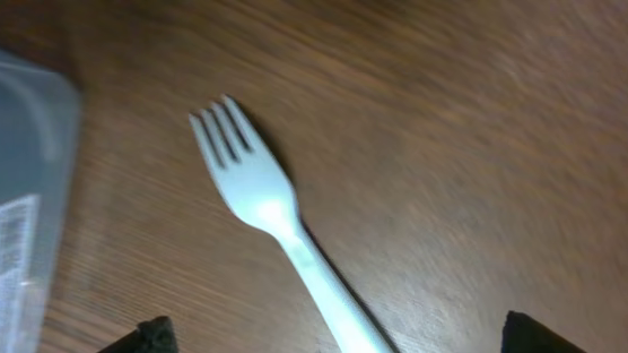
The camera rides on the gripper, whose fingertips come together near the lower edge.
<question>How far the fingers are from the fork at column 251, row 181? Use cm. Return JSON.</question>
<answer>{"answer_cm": 7.1}</answer>
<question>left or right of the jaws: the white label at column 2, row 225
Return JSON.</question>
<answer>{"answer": "left"}</answer>
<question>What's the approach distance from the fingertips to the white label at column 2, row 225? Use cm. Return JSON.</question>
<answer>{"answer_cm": 3.4}</answer>
